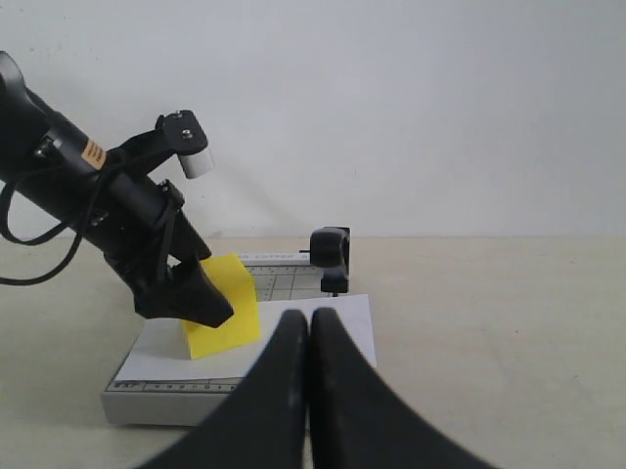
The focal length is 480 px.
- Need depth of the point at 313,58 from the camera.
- 60 cm.
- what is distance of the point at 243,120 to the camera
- 65 cm.
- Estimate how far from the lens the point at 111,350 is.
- 49 cm.
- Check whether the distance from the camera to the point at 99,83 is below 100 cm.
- Yes.
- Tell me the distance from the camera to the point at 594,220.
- 65 cm.
